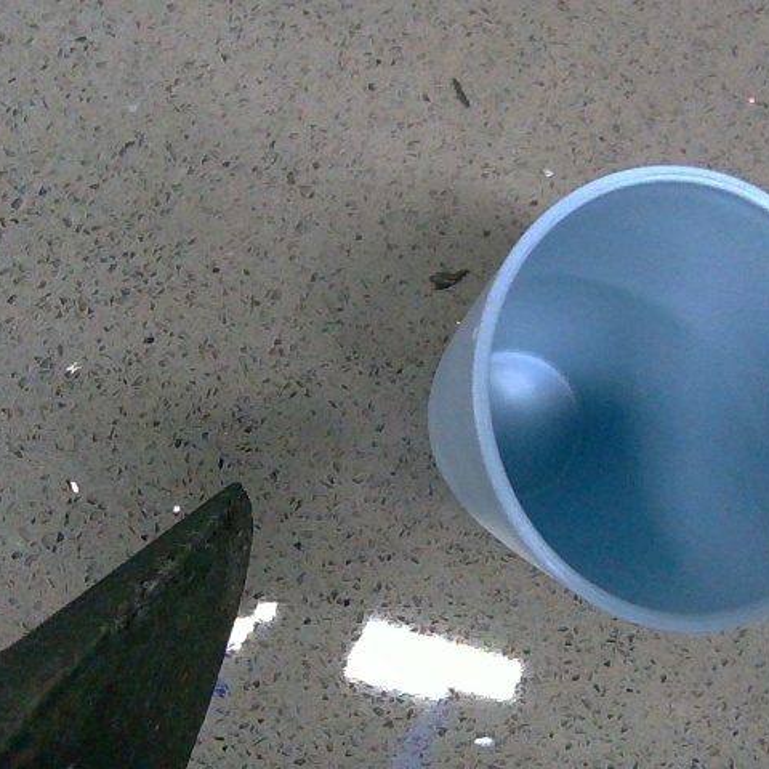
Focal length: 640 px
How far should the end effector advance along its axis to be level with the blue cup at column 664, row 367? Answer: Estimated 71 millimeters.
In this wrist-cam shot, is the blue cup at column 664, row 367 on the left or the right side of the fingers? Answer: Should be right.
